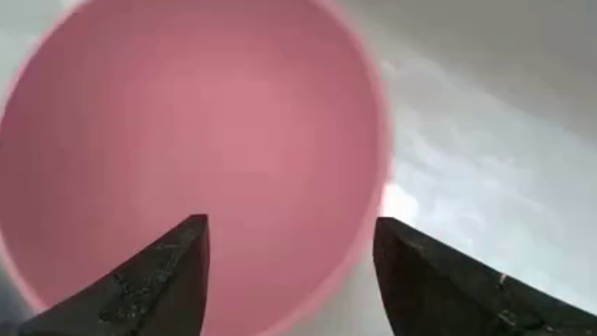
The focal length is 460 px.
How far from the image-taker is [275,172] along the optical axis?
21.9 cm

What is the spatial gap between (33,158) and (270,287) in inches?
4.43

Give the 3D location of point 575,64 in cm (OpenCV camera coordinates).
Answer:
(12.2, -4.6, 21.7)

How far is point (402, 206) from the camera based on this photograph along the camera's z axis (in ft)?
0.687

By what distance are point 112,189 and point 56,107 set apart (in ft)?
0.148

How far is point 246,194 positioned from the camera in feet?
0.717

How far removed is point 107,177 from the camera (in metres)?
0.207

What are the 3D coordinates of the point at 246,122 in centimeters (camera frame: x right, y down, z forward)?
(-2.7, -2.3, 22.7)

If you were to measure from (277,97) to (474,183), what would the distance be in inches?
3.81

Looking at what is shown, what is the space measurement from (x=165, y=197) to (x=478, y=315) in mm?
176

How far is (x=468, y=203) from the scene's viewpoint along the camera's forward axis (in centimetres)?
20.6

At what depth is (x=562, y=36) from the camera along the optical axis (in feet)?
0.728

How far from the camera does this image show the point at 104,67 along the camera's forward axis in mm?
201

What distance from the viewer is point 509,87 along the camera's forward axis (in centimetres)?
21.8

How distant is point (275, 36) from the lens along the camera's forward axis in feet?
0.683

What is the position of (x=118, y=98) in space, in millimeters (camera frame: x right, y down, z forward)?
(-86, -33, 210)

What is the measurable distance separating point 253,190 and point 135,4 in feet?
0.327

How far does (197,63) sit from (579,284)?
18.7cm
